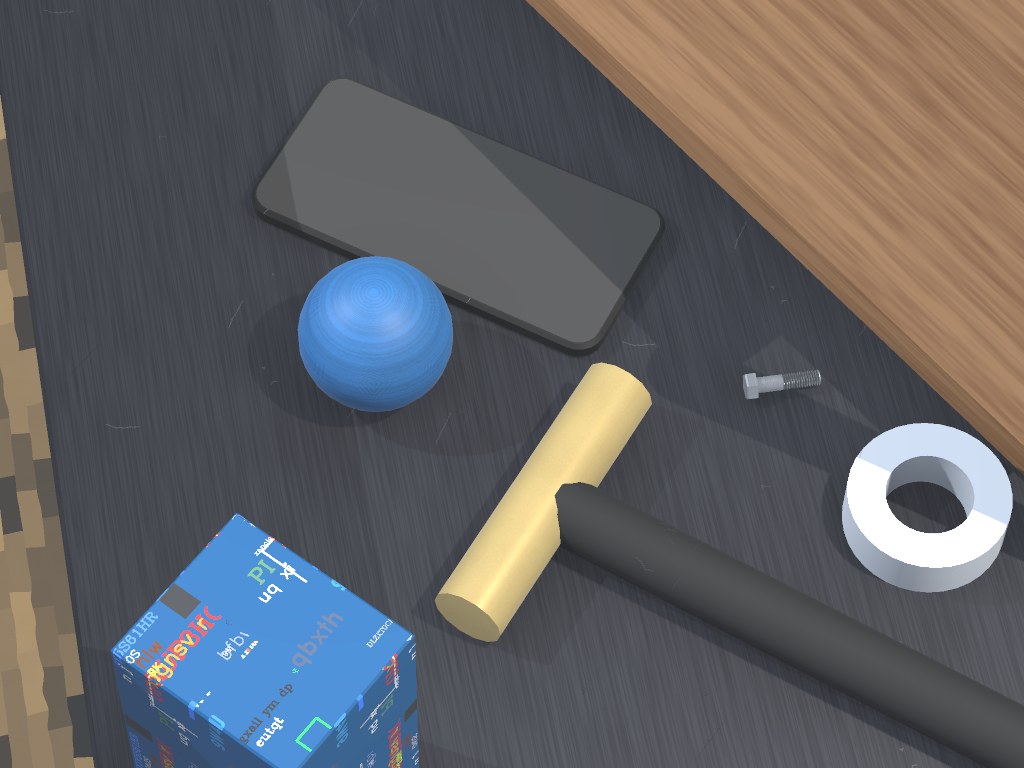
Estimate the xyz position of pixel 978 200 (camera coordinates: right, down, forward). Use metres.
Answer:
(0.177, -0.070, 1.235)

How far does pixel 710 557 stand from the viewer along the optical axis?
3.757ft

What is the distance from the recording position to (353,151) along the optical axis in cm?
125.4

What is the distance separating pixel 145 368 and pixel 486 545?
15.7 cm

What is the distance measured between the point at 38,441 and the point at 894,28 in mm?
884

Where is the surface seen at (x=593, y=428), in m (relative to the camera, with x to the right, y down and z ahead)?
(0.029, 0.016, 1.170)

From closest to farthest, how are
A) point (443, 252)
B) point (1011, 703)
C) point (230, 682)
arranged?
point (230, 682), point (1011, 703), point (443, 252)

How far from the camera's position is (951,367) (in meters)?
1.196

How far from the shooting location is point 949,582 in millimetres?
1162

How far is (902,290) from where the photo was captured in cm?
121.4

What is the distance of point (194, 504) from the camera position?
118.2cm

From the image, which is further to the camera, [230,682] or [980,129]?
[980,129]

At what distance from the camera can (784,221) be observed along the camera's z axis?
123.1 cm

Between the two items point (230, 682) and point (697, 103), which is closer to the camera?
point (230, 682)

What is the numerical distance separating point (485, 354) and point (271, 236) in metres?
0.097

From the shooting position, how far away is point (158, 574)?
1167 mm

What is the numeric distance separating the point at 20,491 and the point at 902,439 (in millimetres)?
938
